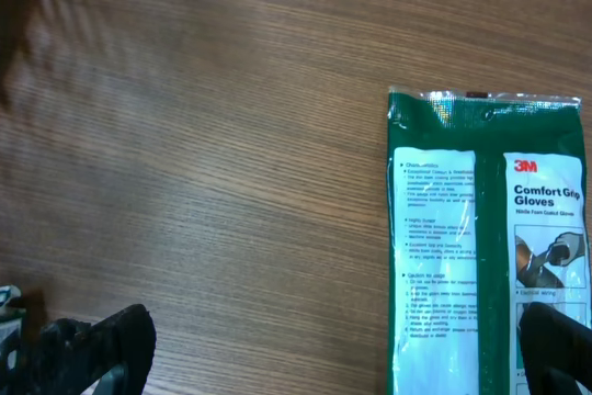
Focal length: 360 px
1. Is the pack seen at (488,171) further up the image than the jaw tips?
Yes.
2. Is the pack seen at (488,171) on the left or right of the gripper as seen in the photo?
Pretty sure it's right.
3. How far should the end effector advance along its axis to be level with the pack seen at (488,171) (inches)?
Something like 5.7 inches.
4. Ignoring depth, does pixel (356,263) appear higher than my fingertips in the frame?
Yes.
